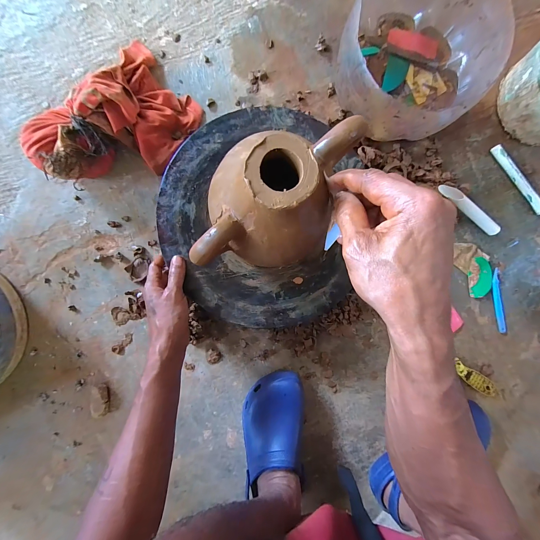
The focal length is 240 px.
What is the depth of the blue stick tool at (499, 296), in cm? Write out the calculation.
Edge pixels: (494, 268), (503, 334)
Actual size across the view ~ 13.6 cm
Apparent size = sqrt((503 - 494)**2 + (334 - 268)**2) = 67 px
Depth = focal length * actual size / apparent size = 240 * 13.6 / 67 = 48.7 cm
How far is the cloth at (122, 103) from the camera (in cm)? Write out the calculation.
Edge pixels: (30, 161), (157, 62)
Actual size across the view ~ 27.3 cm
Apparent size = sqrt((157 - 30)**2 + (161 - 62)**2) = 161 px
Depth = focal length * actual size / apparent size = 240 * 27.3 / 161 = 40.7 cm
